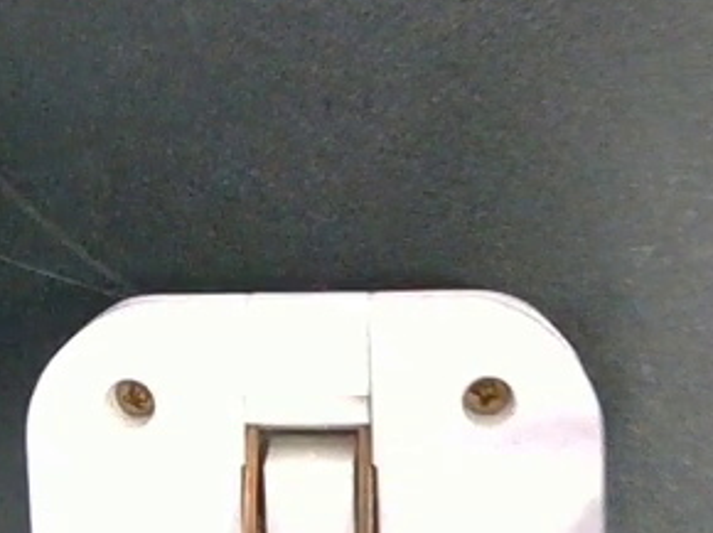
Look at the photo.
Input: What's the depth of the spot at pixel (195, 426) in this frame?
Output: 10.7 cm
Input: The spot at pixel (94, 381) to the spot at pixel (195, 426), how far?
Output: 1.2 cm
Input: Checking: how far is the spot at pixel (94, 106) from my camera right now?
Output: 12.1 cm
